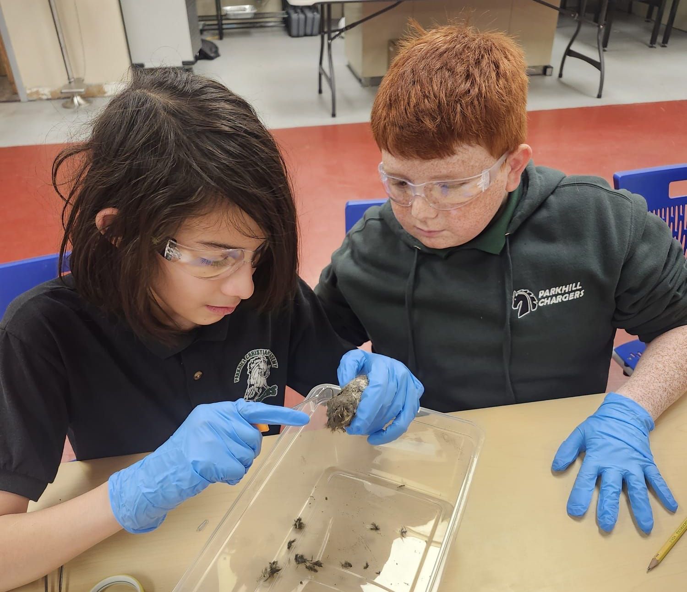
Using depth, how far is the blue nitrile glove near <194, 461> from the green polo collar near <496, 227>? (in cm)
About 48 cm
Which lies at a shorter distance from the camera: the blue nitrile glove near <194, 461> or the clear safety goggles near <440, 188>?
The blue nitrile glove
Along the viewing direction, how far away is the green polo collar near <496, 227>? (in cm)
About 105 cm
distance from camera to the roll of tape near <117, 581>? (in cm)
About 82 cm
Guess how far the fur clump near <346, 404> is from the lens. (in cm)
About 90 cm
